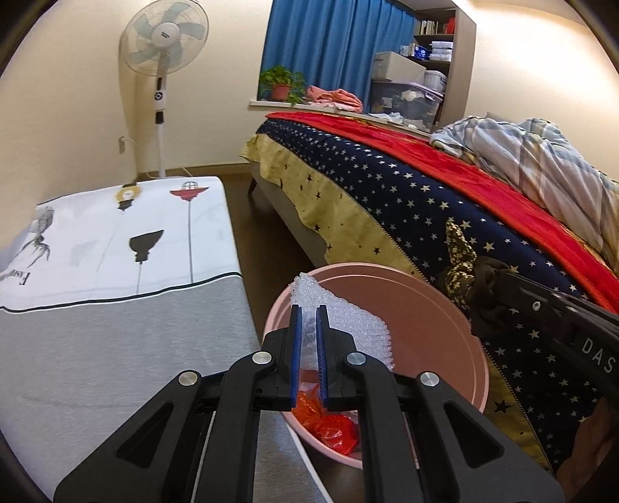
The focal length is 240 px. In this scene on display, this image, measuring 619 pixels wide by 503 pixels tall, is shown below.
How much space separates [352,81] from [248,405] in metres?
2.621

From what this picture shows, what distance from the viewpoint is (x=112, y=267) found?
22.1 cm

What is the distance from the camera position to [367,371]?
70 mm

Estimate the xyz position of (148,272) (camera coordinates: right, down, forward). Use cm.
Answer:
(-18.6, 2.3, 22.9)

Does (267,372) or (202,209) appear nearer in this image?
(267,372)

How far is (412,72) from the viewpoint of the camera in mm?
1742

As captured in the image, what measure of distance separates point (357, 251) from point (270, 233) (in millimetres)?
665

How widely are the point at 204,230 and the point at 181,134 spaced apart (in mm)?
1263

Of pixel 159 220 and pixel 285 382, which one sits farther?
pixel 159 220

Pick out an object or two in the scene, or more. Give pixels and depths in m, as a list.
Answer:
- pink bin (444, 309): 0.271 m

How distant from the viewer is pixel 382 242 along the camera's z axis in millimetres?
365

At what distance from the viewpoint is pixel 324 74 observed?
178.2 centimetres

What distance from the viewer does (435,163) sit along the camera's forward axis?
32.9cm

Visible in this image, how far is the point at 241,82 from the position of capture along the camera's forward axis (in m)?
1.138

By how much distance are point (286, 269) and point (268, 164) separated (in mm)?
382

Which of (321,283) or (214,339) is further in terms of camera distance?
(321,283)

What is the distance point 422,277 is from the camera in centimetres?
30.3

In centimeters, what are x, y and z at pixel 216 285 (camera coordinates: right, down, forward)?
(-9.6, 3.4, 23.0)
